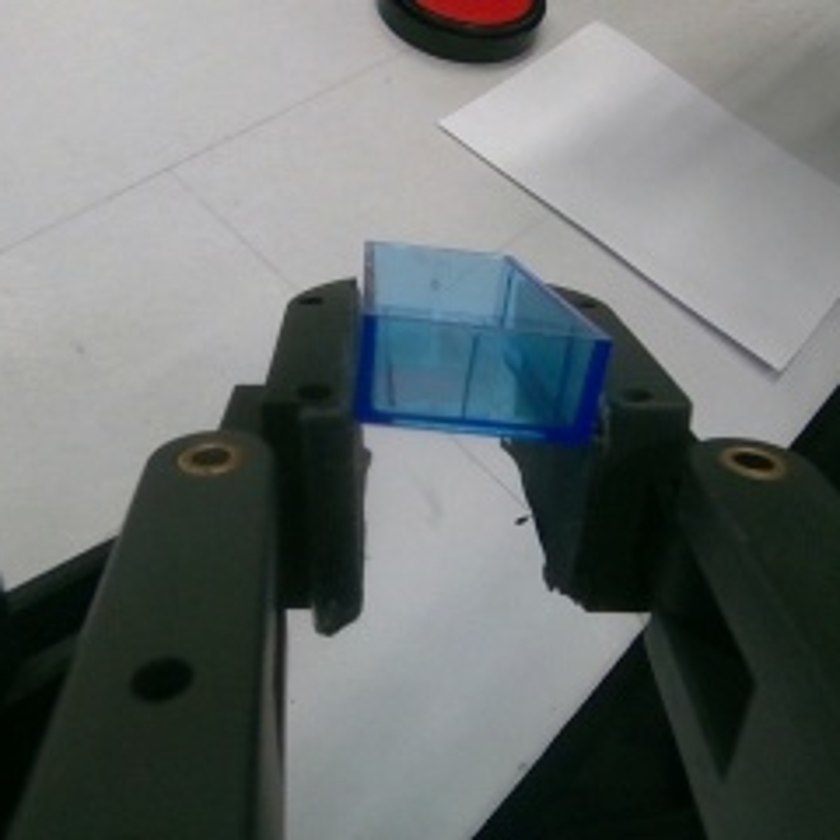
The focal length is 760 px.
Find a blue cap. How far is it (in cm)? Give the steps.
Position in the image: (481, 344)
Edge pixels: (363, 330), (606, 357)
Apparent size = √((606 − 363)² + (357 − 330)²) = 244 px
Actual size ≈ 3.0 cm
Depth = focal length × actual size / apparent size = 760 × 3.0 / 244 = 9.3 cm
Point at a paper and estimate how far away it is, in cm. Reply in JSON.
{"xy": [670, 187], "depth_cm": 27.9}
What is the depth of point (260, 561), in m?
0.07
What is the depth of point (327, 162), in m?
0.26
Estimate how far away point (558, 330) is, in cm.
9.1
